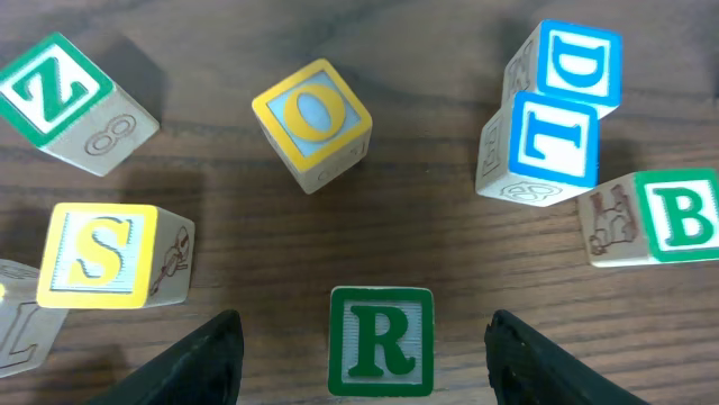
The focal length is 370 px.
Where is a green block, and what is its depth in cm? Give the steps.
Location: (380, 315)
Edges: (329, 342), (433, 342)
Span in pixels = 433 - 329 = 104 px
Actual span ~ 2.9 cm
Distance = focal length * actual span / span in pixels = 370 * 2.9 / 104 = 10.3 cm
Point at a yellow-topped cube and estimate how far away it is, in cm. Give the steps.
Location: (312, 116)
Edges: (276, 150), (355, 96)
Span in pixels = sqrt((355 - 276)**2 + (150 - 96)**2) = 96 px
Actual span ~ 3.1 cm
Distance = focal length * actual span / span in pixels = 370 * 3.1 / 96 = 11.9 cm
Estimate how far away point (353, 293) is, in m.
0.10
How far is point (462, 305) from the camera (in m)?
0.14
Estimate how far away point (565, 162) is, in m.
0.12
